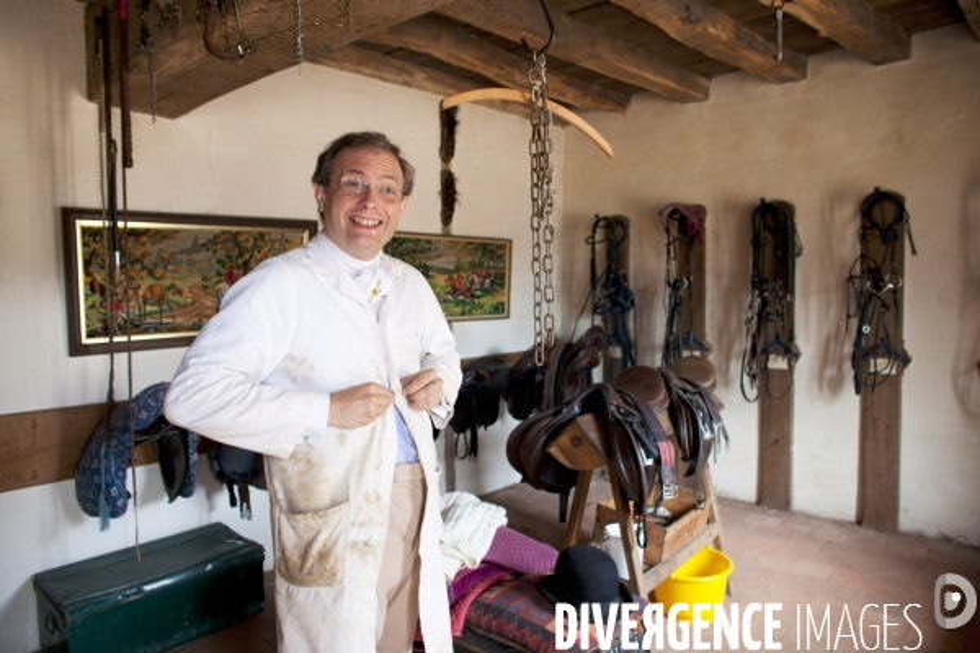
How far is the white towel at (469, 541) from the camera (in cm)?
248.9
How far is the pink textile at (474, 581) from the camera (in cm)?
236.9
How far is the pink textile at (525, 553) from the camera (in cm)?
255.7
